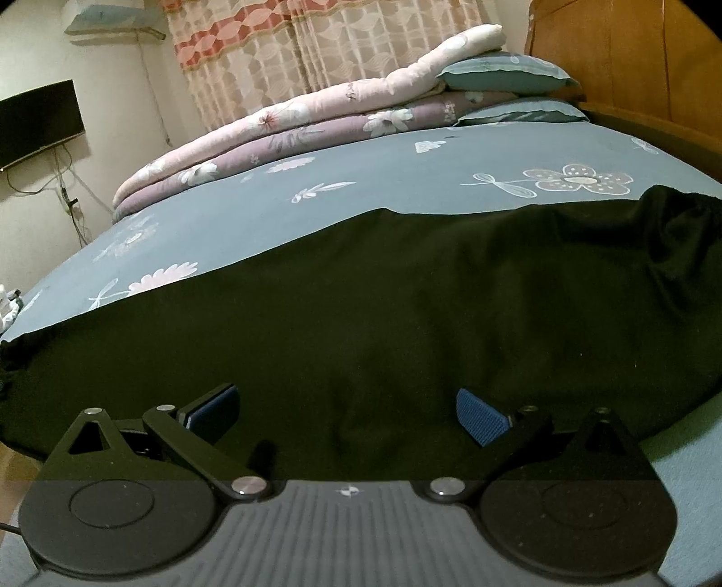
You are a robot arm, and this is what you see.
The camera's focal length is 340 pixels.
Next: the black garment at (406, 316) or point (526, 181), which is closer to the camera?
the black garment at (406, 316)
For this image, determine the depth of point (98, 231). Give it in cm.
167.8 cm
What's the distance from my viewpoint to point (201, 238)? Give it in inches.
19.6 in
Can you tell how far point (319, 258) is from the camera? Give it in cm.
28.1 cm
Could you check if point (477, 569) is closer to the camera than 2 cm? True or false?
false
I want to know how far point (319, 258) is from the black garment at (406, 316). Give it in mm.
113 mm
